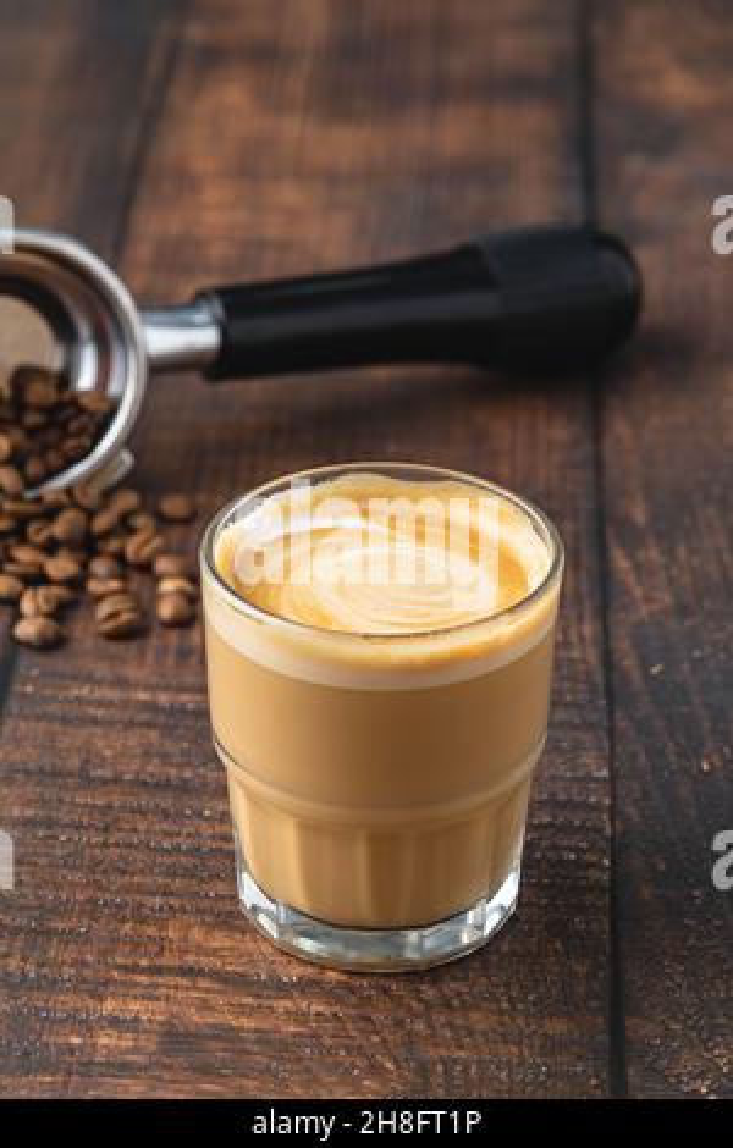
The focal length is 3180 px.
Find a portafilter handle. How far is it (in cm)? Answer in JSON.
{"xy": [416, 313], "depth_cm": 94.0}
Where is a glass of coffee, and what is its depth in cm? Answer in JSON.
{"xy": [377, 707], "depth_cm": 66.7}
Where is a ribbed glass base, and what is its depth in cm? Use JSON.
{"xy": [377, 939], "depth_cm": 70.4}
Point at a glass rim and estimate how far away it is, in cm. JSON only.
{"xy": [379, 470], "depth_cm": 72.7}
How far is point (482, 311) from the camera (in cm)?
94.9
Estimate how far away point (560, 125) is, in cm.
115.0
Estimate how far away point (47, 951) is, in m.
0.71
